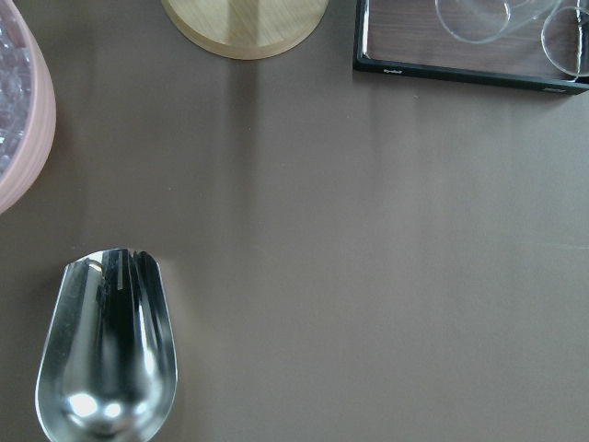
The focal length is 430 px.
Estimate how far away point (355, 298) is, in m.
0.350
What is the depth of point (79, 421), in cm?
29.5
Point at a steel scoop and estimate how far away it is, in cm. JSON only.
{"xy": [107, 378], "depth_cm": 30.4}
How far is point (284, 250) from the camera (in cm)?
34.9
